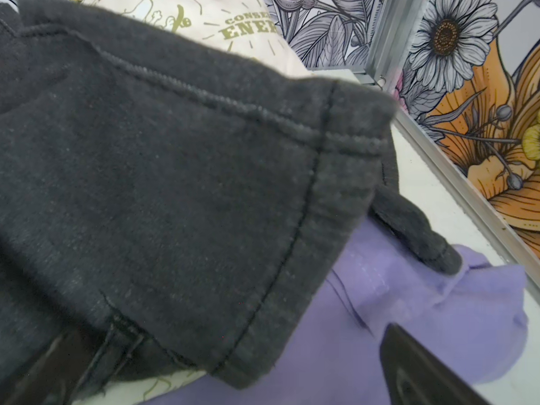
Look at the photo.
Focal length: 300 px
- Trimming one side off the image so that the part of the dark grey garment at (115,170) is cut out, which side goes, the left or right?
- left
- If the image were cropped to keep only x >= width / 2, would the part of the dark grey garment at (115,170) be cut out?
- yes
